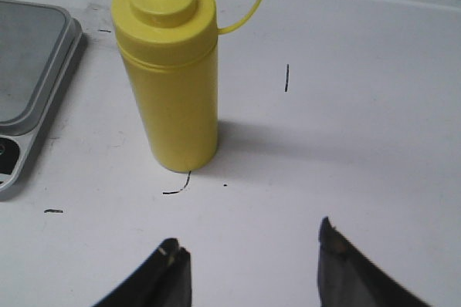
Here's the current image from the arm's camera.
**What planar move lines the claw up with the scale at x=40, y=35, no forward motion (m)?**
0.201 metres to the left, then 0.053 metres up

**The bottle: does the gripper go up or down in its camera picture to point straight at it?**
Up

**In which lateral direction, left or right, does the bottle sit relative to the gripper?**
Left

**fingertips to the scale, forward component along the gripper's axis only (m)?**
Approx. 0.287 metres

**how far do I still have to push forward to be even with the bottle
(Unit: m)**
Approx. 0.127 metres

